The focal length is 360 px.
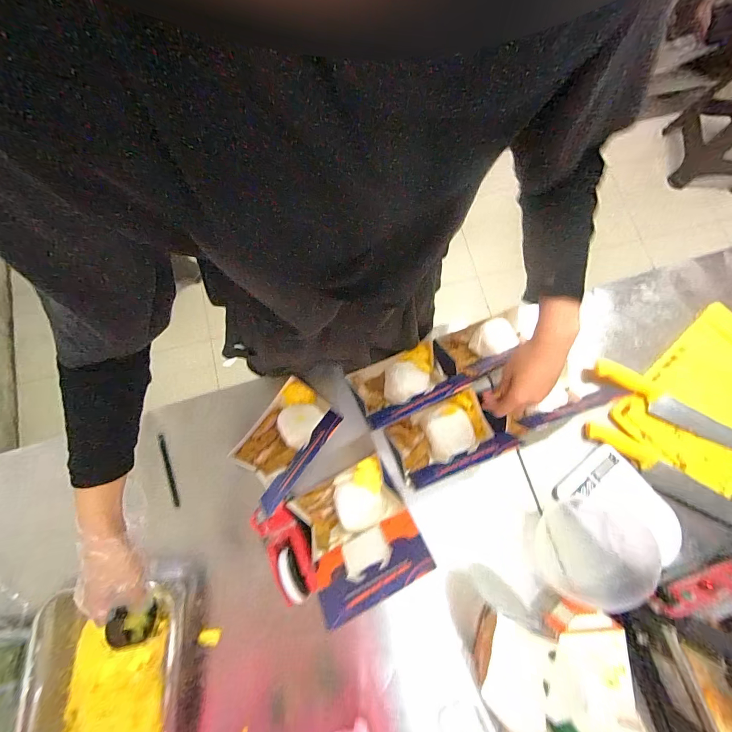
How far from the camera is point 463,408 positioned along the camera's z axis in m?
0.661

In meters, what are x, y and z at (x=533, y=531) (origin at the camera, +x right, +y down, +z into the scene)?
(0.308, 0.304, 0.654)

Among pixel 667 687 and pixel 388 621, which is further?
pixel 388 621

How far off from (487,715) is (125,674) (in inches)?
23.59

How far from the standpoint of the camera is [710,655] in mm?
471

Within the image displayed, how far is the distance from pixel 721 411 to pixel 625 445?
0.232 m

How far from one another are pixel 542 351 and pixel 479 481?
0.365 m

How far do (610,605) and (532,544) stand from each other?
132 millimetres

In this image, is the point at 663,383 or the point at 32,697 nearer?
the point at 32,697

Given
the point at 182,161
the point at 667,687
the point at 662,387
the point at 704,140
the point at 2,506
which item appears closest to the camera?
the point at 182,161

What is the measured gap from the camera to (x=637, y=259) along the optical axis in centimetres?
192.3

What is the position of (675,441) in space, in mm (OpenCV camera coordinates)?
(604, 148, 691)

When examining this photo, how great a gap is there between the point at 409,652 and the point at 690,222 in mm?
2417

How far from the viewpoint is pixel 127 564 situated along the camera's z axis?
421 mm

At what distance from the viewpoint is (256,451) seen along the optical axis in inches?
25.55

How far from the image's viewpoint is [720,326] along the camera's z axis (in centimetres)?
77.1

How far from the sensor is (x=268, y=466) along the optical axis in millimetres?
645

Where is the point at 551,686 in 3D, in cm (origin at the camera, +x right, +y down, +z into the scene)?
(28.3, 48.7, 54.3)

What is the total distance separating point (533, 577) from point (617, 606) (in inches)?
4.82

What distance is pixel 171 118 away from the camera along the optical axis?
1.085 feet

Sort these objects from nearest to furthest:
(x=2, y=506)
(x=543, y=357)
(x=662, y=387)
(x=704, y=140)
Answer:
1. (x=543, y=357)
2. (x=662, y=387)
3. (x=2, y=506)
4. (x=704, y=140)

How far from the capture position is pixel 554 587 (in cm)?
60.8

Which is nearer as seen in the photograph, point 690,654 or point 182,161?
point 182,161
